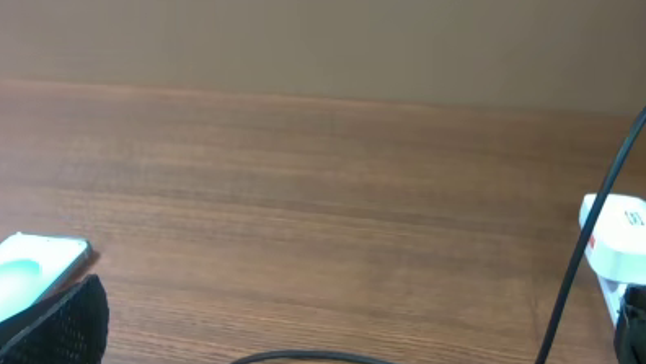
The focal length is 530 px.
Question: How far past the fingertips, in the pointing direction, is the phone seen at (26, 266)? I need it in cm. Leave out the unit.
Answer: 21.3

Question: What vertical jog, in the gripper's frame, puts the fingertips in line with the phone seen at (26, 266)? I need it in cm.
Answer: down 17.4

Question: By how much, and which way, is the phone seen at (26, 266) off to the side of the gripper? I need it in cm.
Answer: left 23.4

